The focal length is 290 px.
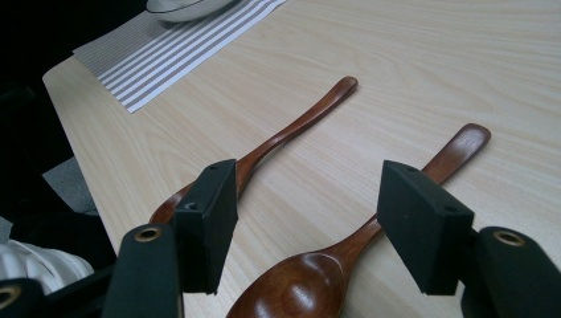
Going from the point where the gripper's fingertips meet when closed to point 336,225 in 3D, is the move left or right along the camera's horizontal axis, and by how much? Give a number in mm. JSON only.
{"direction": "right", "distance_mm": 23}

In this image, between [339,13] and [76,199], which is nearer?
[339,13]

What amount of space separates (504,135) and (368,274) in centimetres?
11.5

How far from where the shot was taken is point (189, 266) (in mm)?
71

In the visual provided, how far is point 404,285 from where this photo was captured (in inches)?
5.31

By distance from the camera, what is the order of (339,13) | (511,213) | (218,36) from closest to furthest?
(511,213), (339,13), (218,36)

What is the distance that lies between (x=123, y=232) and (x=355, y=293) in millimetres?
166

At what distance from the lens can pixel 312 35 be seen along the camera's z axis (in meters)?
0.30

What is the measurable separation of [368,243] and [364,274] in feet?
0.05

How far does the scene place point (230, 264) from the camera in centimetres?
16.8

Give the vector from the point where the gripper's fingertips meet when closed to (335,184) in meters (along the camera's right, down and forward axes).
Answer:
(0.026, 0.010, 0.068)

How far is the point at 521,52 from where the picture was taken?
0.20 m

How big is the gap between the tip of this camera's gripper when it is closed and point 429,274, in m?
0.05

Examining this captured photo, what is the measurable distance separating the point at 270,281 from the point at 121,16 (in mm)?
622

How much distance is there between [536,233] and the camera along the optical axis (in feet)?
0.43

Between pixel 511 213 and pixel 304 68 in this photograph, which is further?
pixel 304 68

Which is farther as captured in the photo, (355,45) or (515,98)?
(355,45)

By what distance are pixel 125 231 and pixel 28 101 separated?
31.4 cm

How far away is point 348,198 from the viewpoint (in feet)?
0.56

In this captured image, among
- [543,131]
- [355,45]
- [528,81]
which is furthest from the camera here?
[355,45]

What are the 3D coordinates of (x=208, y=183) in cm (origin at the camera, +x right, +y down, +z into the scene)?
(-2.1, 0.7, 8.3)

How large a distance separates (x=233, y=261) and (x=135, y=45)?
40.7 cm

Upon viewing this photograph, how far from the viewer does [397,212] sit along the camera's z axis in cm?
9.0

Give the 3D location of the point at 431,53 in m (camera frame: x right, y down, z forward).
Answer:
(0.122, -0.084, 0.229)

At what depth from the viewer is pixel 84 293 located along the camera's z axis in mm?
62

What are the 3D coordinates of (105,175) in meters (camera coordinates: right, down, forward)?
(-0.158, 0.015, 0.258)

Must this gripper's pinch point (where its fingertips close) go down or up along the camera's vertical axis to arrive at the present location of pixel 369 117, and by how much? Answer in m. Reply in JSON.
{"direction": "up", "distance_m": 0.036}
